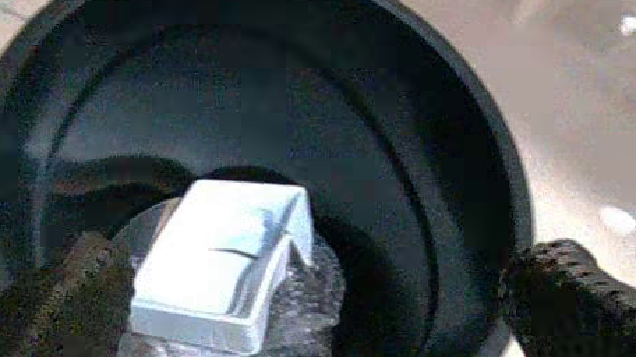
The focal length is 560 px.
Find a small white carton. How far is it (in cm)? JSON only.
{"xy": [214, 261], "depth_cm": 40.3}
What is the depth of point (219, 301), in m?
0.388
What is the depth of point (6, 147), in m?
0.228
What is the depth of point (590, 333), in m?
0.076
